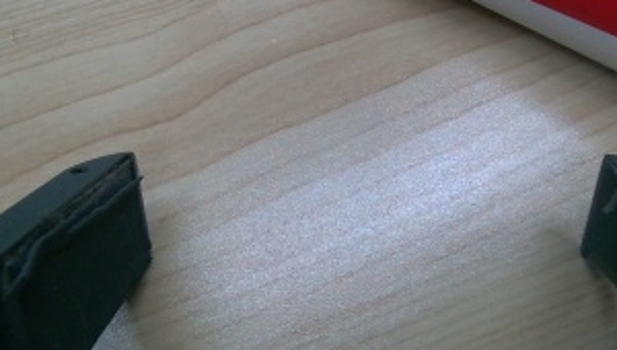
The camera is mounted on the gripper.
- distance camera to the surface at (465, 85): 0.113m
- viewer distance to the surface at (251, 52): 0.120m
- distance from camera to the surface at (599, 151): 0.105m
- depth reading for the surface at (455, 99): 0.112m
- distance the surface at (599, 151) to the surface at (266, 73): 0.086m
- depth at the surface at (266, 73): 0.117m
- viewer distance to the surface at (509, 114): 0.110m
